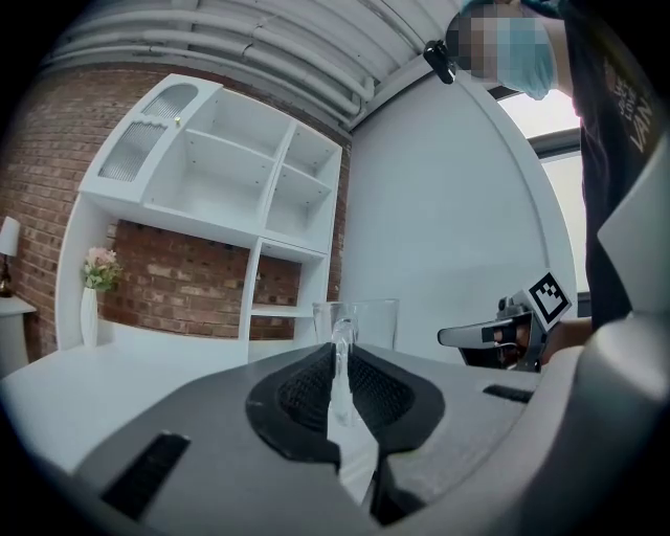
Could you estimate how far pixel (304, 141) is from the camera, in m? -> Around 0.748 meters
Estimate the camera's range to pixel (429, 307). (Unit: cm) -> Around 60.8 centimeters
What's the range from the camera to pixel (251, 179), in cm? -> Around 65.9 centimeters
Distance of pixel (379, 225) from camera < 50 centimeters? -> No
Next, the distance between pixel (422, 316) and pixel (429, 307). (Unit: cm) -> Around 5.4 centimeters
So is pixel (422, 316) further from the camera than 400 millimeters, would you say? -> Yes
